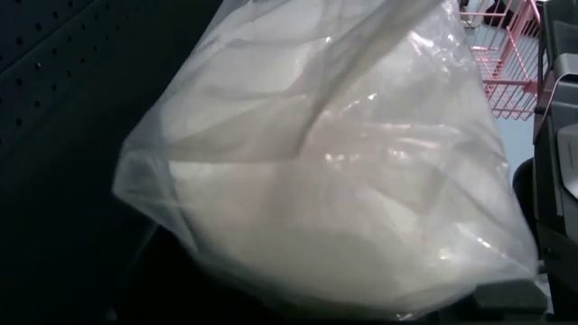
<question>What's the camera depth reading for pixel (60, 38) (cm)? Roughly is fine. Number only.</question>
<answer>30</answer>
<question>Find the difference in distance from the camera, pixel (126, 26) versus pixel (32, 91). Report lengths in cm. Roughly is fine. Number only.</question>
<answer>11</answer>
<question>Which of pixel (52, 69) and pixel (151, 21) is the camera farther from?</question>
<answer>pixel (151, 21)</answer>
<question>Need depth of pixel (86, 143) from the camera. Report lengths in cm. Roughly is fine. Number only.</question>
<answer>31</answer>
<question>Could you check if pixel (553, 72) is closer to the camera than 23 centimeters? Reply YES or NO.</question>
<answer>NO</answer>
<question>Quick check: how far is pixel (86, 143) from pixel (52, 69) (cm)? Roughly is fine. Number only.</question>
<answer>8</answer>
<question>Kindly provide the distance between pixel (60, 38) and pixel (126, 26). Report lengths in cm. Roughly is fine. Number only.</question>
<answer>10</answer>
